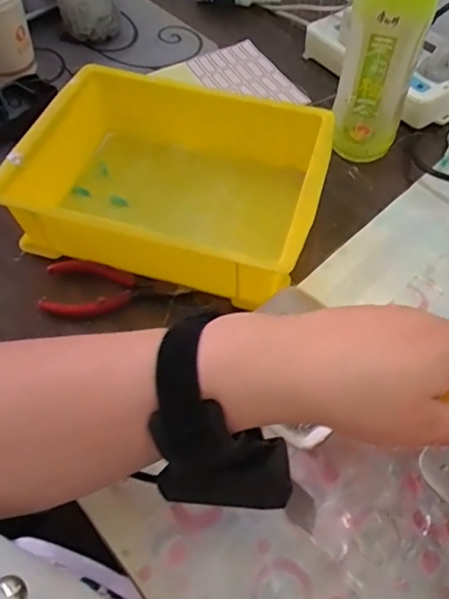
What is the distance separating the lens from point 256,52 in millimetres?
595

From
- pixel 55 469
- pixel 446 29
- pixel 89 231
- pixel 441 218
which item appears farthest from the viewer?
pixel 446 29

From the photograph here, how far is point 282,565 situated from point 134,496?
0.337ft

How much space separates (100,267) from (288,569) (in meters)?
0.259

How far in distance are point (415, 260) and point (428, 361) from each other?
212 millimetres

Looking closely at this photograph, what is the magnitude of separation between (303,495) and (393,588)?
0.072m

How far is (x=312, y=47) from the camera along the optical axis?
1.887ft

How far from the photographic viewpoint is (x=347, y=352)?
245mm

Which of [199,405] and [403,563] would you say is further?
[403,563]

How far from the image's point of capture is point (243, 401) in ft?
0.808

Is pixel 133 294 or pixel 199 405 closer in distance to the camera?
pixel 199 405

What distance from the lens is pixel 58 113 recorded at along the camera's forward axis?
0.440 m

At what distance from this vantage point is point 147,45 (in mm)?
608

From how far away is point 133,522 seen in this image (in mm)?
344

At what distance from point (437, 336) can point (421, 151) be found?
324 mm

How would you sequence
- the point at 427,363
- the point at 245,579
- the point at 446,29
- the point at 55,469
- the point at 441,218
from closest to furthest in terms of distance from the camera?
the point at 427,363
the point at 55,469
the point at 245,579
the point at 441,218
the point at 446,29

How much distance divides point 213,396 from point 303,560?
148mm

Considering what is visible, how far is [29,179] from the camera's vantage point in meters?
0.420

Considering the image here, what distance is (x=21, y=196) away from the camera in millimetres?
411

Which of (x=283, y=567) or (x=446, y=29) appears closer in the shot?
(x=283, y=567)

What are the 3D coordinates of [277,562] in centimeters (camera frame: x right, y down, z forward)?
(3.3, 15.8, 32.5)

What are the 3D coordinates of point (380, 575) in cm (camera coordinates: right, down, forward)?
(9.5, 16.6, 32.2)

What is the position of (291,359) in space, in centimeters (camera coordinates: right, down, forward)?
(3.2, 2.8, 24.4)
